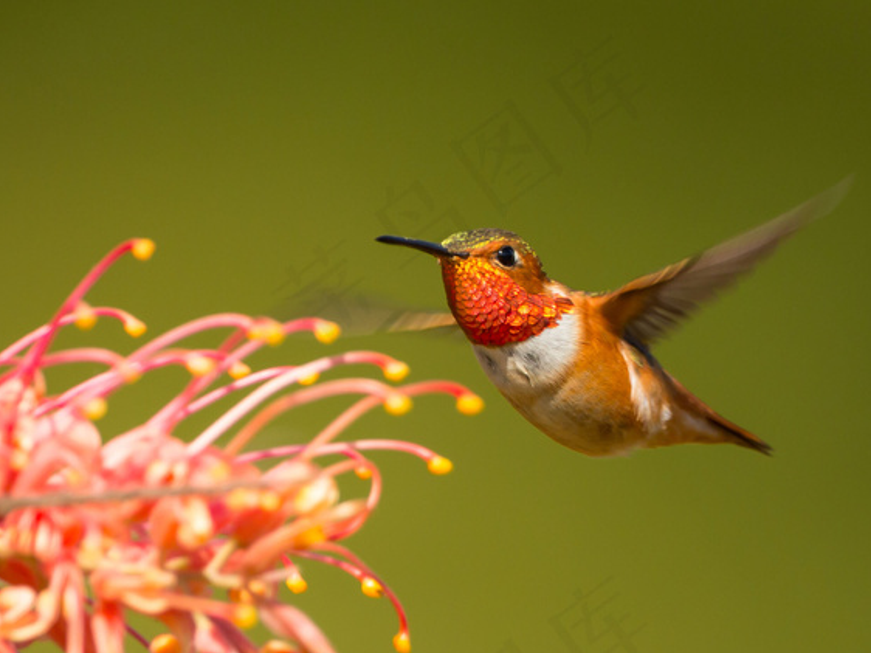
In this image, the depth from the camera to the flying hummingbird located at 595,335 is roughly 31 cm.
